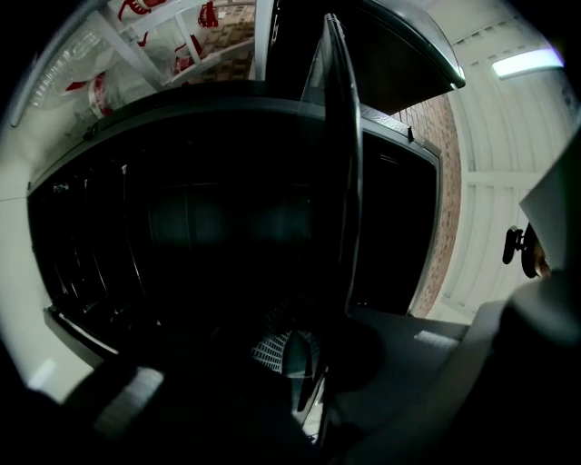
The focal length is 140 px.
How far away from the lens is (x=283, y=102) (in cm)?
9.3

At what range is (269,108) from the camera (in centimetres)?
9.3

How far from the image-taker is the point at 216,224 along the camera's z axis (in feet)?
1.227

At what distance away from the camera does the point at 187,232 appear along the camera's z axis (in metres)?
0.362

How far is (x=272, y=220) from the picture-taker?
40.2 cm

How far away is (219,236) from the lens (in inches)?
15.09

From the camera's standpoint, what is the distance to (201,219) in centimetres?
36.2

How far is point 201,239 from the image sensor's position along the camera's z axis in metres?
0.375

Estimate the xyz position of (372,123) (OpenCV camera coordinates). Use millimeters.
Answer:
(85, -113, 111)

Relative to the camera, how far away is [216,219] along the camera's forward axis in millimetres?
370
